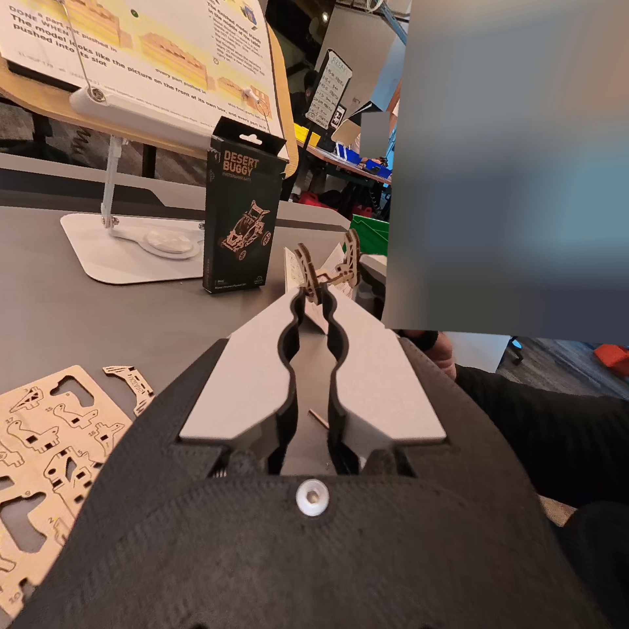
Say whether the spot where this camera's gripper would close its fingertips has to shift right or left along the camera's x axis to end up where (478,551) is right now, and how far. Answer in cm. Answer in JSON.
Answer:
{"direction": "right", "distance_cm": 2.6}

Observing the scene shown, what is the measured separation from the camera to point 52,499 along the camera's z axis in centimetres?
15.8

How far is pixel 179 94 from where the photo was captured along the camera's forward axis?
290 mm

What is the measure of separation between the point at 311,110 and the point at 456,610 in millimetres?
1983

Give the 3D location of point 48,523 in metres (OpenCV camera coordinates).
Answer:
(-0.152, 0.119, 0.150)

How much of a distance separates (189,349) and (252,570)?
27.1cm

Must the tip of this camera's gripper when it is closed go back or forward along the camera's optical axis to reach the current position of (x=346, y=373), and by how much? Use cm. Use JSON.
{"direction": "back", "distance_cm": 7.1}

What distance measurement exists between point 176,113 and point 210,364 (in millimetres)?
328

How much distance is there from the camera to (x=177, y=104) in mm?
287

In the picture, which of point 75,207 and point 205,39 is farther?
point 75,207

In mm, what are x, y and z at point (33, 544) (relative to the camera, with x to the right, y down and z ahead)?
(-154, 126, 145)

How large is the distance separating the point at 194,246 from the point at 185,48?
0.770 feet

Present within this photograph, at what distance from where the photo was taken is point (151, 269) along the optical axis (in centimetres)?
34.9

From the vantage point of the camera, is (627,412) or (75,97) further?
(627,412)

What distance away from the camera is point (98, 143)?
7.772 ft

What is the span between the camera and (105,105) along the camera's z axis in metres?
0.228

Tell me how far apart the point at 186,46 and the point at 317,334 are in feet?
1.242

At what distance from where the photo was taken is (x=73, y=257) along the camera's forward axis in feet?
1.035

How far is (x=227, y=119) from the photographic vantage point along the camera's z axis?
0.280 m

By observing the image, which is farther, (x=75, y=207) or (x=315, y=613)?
(x=75, y=207)

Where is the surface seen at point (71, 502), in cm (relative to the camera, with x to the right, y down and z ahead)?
(-14.8, 11.4, 16.1)

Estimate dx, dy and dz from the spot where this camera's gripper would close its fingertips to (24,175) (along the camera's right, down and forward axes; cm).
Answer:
(-43.9, -19.5, 24.8)

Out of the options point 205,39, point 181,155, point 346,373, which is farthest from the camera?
point 181,155

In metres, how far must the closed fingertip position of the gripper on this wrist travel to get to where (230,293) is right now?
0.262

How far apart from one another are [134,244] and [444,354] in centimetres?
41.6

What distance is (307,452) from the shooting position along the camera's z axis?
0.815ft

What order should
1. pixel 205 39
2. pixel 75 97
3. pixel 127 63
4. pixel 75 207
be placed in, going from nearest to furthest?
1. pixel 75 97
2. pixel 127 63
3. pixel 205 39
4. pixel 75 207
